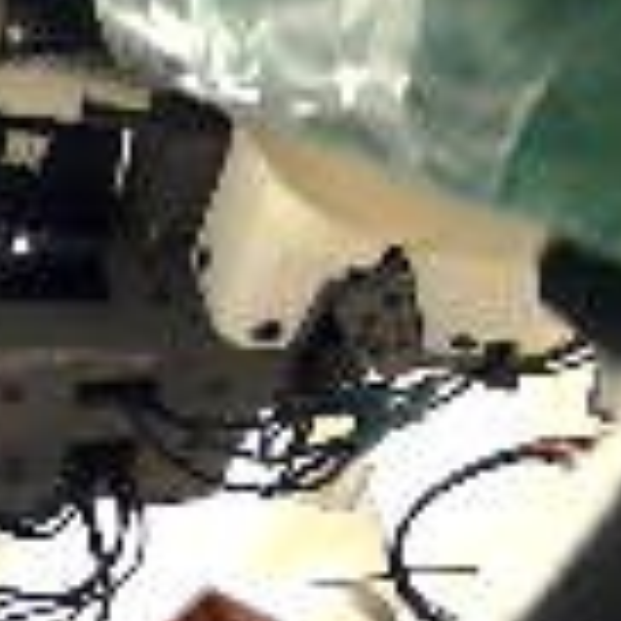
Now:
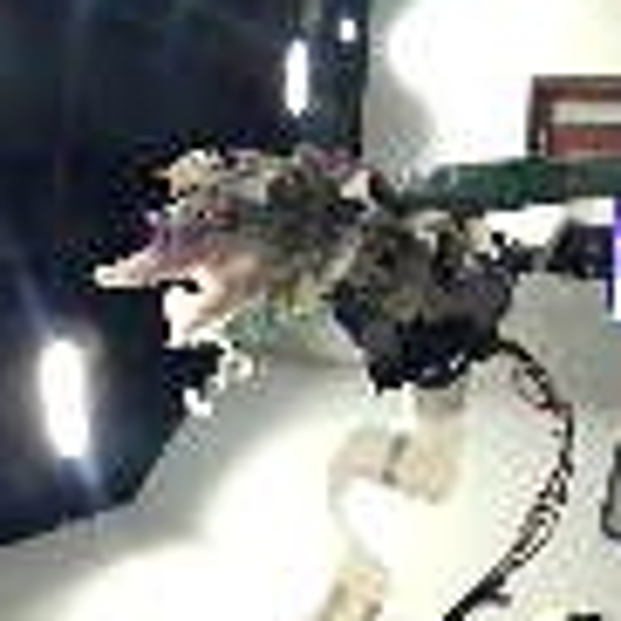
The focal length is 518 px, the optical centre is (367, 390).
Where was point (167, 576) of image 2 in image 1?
hidden
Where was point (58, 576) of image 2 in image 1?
hidden
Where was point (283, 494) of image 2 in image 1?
hidden
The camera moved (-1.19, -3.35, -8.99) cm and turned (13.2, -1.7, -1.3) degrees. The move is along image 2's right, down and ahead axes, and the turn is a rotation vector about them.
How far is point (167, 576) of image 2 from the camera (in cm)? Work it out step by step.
Match in image 1: hidden, so can't triangulate
Depth by eye ≈ 200.8 cm
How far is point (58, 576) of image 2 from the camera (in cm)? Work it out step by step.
Match in image 1: hidden, so can't triangulate
Depth by eye ≈ 194.6 cm
